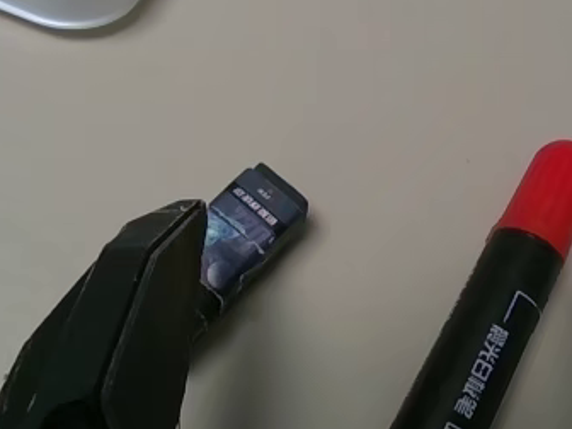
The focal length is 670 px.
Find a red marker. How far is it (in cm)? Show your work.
Location: (486, 324)
Edges: (453, 310), (524, 346)
Size in the image = √((524 - 453)² + (346 - 310)²) = 80 px
Real size ≈ 1.6 cm
Depth = focal length · real size / size in the image = 670 · 1.6 / 80 = 13.4 cm
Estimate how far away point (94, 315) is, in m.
0.086
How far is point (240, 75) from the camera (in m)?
0.178
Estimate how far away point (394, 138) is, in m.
0.176
